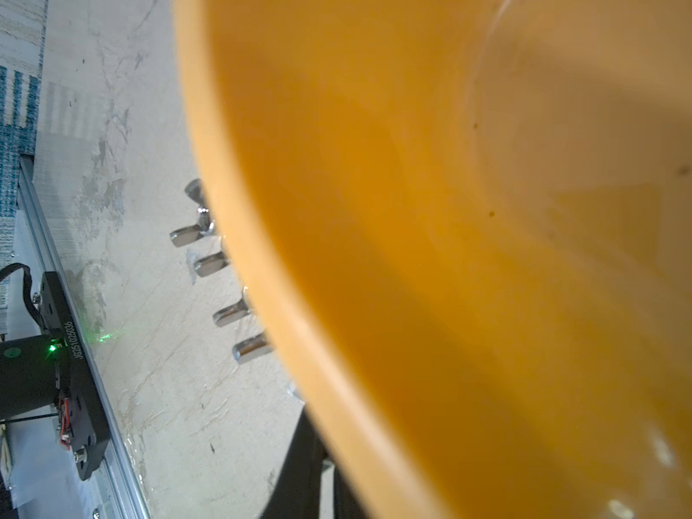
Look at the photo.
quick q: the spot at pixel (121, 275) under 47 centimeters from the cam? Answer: yes
